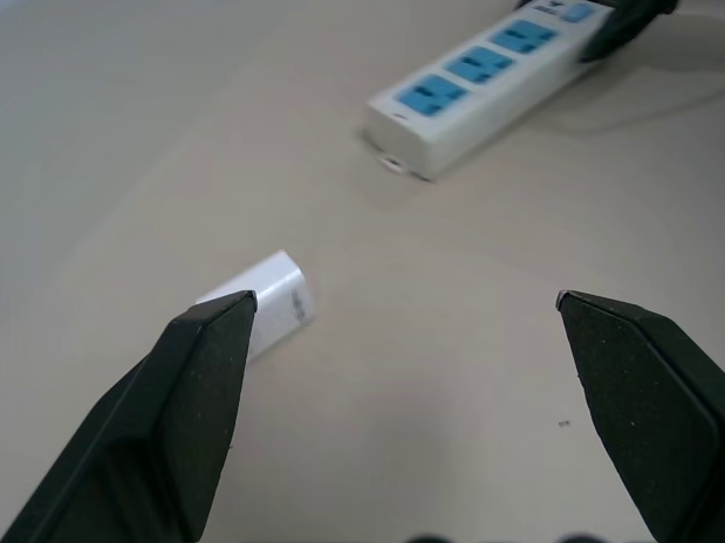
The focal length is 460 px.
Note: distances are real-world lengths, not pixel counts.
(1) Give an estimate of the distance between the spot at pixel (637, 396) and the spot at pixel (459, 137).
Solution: Approx. 0.217 meters.
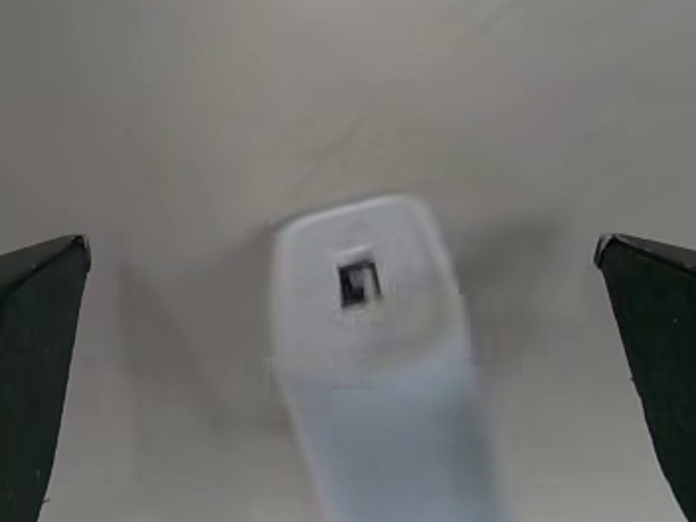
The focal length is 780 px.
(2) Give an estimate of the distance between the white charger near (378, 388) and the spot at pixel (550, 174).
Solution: Approx. 0.038 meters.
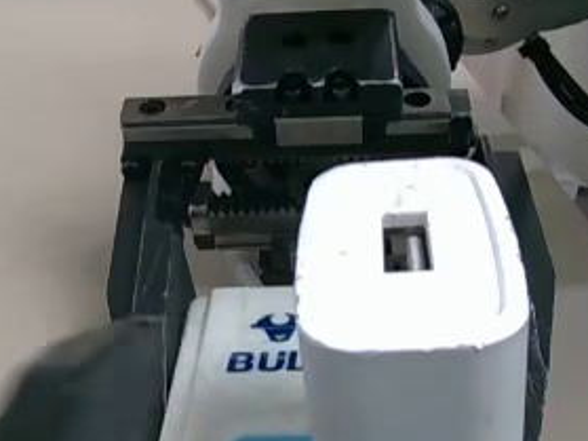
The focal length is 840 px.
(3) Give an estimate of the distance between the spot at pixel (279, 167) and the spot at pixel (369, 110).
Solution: Approx. 0.026 meters.
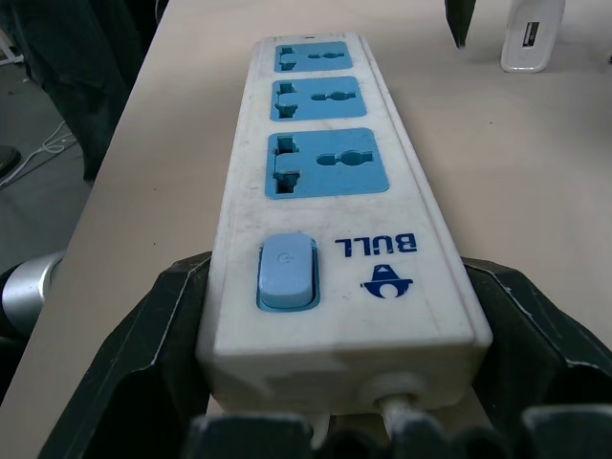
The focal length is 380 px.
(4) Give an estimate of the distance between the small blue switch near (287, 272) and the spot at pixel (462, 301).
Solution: Approx. 0.032 meters.
